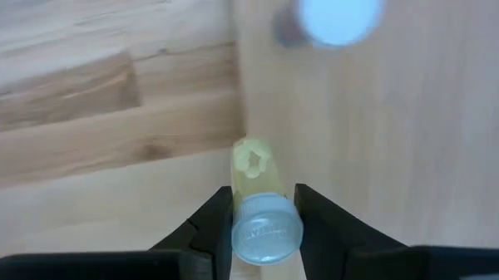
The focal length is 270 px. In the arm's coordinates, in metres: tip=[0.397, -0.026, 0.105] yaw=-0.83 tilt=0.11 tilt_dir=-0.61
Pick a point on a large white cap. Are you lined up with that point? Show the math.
Large white cap: pixel (267, 233)
Going straight down, the gripper lands at: (260, 199)
Error right in the image ≈ -0.003 m
Error up in the image ≈ 0.001 m
Image right, in the arm's axes = (cos(yaw), sin(yaw)) = (cos(-0.83), sin(-0.83)) = (0.675, -0.738)
Image up, in the arm's axes = (-sin(yaw), cos(yaw)) = (0.738, 0.675)
Move = error right × image right + error up × image up = -0.003 × (0.675, -0.738) + 0.001 × (0.738, 0.675) = (-0.001, 0.003) m
New position = tip + move = (0.397, -0.026) + (-0.001, 0.003) = (0.396, -0.023) m
Length of the move = √((-0.001)² + 0.003²) = 0.003 m
Lined up (within 0.02 m)? 0.003 < 0.02, so yes
